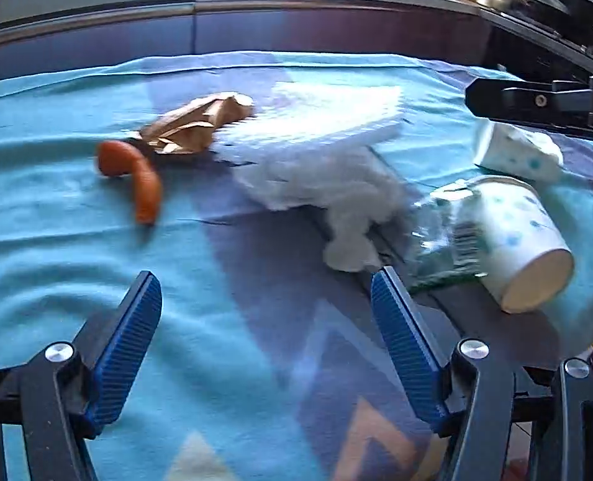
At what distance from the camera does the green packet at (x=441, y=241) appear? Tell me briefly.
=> The green packet at (x=441, y=241) lies at roughly 20.2 centimeters from the camera.
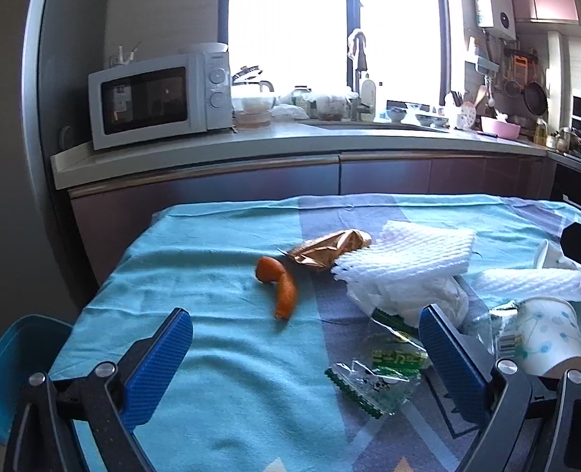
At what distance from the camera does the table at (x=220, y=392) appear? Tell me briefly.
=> The table at (x=220, y=392) lies at roughly 16.9 centimeters from the camera.
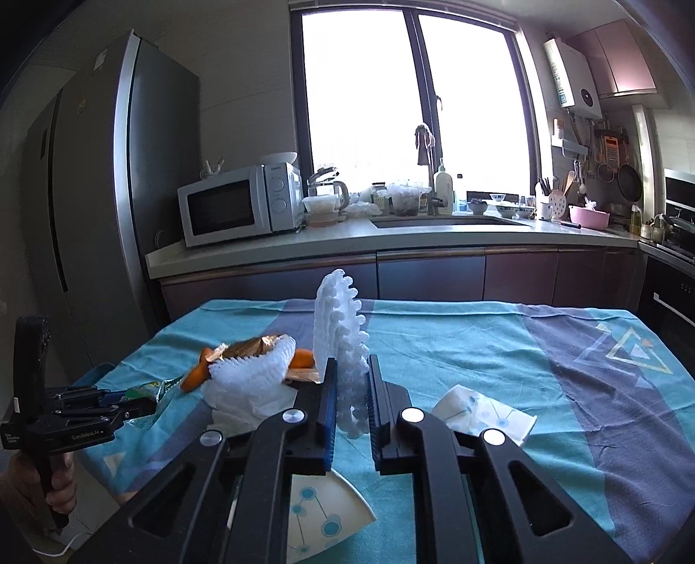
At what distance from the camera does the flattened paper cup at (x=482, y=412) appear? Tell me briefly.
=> The flattened paper cup at (x=482, y=412) lies at roughly 17.7 centimeters from the camera.
